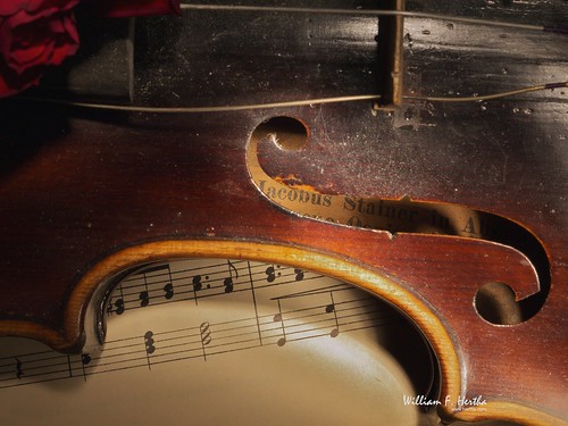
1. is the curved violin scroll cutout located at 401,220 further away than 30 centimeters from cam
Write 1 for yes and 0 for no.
0
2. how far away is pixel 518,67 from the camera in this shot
19.7 centimeters
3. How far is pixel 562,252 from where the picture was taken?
19.4 centimeters
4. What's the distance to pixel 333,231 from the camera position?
19.2 centimeters
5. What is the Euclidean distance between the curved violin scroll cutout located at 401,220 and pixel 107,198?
6.8 centimeters
